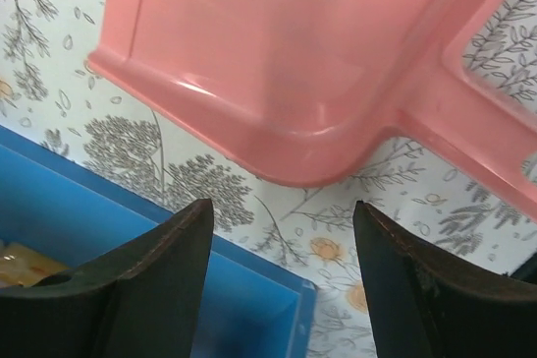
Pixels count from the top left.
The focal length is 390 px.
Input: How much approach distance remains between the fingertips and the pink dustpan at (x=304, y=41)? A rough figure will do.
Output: ~54 mm
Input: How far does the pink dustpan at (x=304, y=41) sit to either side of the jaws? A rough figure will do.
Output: 8 mm to the right
